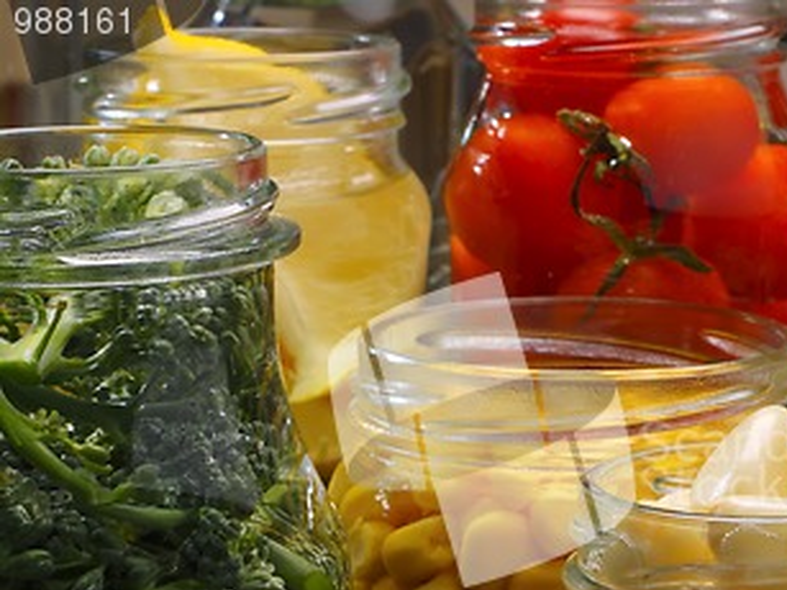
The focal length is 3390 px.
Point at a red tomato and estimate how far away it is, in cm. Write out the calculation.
Location: (531, 201)
Edge pixels: (452, 165), (631, 229)
Size in pixels = √((631 - 452)² + (229 - 165)²) = 190 px
Real size ≈ 3.8 cm
Distance = focal length · real size / size in pixels = 3390 · 3.8 / 190 = 67.8 cm
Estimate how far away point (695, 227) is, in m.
0.68
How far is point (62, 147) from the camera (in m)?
0.59
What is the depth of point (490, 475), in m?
0.60
